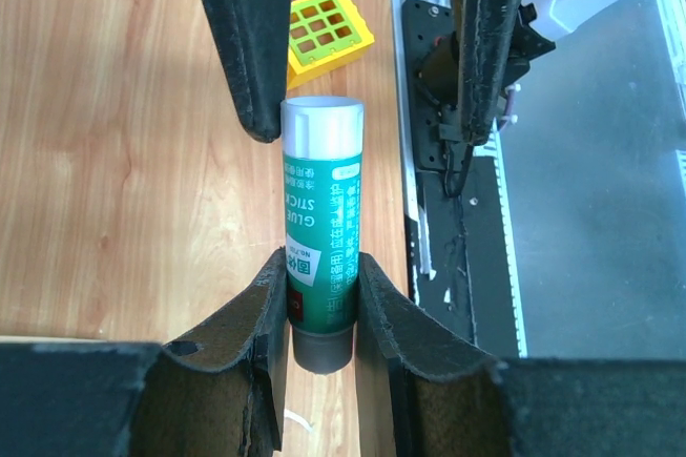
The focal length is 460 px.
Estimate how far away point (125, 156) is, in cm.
35.4
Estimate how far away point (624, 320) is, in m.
0.529
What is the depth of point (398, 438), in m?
0.064
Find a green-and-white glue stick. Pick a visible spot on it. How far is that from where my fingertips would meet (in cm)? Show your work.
Where the fingertips would meet: at (324, 262), depth ≈ 14.9 cm
Green-and-white glue stick: at (321, 126), depth ≈ 9.9 cm
Ahead = object depth − fingertip depth = 9.9 − 14.9 = -5.0 cm
Right of the fingertips ≈ 0.0 cm
Down from the fingertips ≈ -3.5 cm
Total distance = √(ahead² + right² + down²) = √((-5.0)² + 0.0² + (-3.5)²) = 6.1 cm
